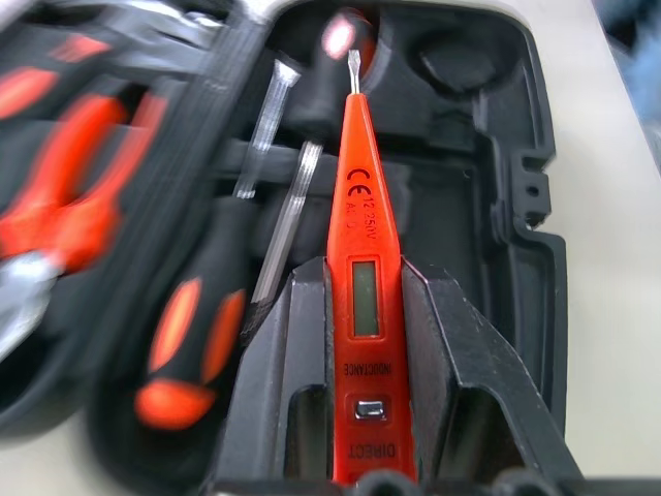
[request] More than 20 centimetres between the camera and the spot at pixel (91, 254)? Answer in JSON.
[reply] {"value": false}
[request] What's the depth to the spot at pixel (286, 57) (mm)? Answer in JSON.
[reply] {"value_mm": 221}
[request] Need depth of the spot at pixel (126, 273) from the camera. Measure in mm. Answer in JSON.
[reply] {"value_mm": 144}
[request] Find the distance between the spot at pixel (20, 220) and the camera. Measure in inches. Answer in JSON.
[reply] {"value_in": 6.2}
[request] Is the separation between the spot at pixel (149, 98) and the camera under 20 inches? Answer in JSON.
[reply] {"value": true}
